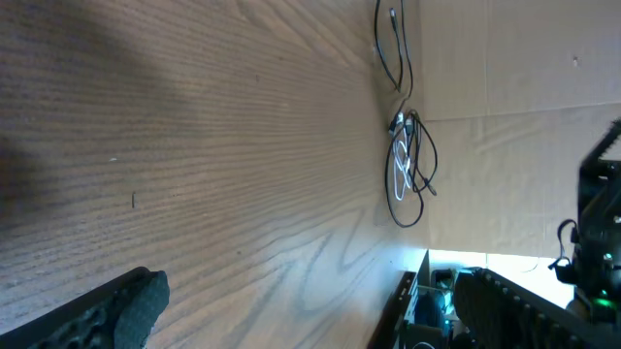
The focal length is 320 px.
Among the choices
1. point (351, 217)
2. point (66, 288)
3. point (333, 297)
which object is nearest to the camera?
point (66, 288)

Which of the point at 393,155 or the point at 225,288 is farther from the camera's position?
the point at 393,155

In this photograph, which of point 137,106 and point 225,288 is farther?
point 225,288

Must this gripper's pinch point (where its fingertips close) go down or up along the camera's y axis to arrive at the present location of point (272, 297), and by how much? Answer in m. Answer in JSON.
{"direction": "down", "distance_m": 0.057}

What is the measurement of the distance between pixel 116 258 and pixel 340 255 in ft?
0.818

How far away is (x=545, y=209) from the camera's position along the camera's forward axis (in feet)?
2.761

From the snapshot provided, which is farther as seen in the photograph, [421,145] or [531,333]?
[421,145]

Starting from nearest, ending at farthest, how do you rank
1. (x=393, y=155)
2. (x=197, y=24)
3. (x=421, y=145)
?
(x=197, y=24) < (x=393, y=155) < (x=421, y=145)

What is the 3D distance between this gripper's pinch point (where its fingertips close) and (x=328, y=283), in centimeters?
23.9

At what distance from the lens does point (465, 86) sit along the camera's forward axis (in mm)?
881

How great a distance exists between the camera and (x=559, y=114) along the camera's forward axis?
2.601ft

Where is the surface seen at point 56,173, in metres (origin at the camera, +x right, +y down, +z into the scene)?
(-0.094, -0.001, 0.114)

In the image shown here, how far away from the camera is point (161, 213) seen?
0.499ft

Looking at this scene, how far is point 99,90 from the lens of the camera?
0.128 meters

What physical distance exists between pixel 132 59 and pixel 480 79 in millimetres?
926

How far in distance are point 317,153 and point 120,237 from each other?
198mm

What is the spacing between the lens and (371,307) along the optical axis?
1.465 feet

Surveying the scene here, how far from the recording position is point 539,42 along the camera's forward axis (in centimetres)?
78.8

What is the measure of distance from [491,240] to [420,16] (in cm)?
68.3

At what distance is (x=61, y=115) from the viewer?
115mm

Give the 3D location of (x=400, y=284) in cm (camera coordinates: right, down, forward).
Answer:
(17.0, 21.3, 61.3)

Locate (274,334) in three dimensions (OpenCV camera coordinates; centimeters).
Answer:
(-2.9, 12.0, 23.5)

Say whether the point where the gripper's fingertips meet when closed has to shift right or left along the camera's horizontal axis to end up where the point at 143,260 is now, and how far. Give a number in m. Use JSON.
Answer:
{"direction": "left", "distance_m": 0.077}

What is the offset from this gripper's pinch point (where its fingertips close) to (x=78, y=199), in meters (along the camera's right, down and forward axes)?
(-0.089, -0.025, 0.024)

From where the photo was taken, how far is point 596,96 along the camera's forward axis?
75.5 centimetres

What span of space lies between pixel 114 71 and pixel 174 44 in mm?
38

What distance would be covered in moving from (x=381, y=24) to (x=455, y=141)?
51.4 cm
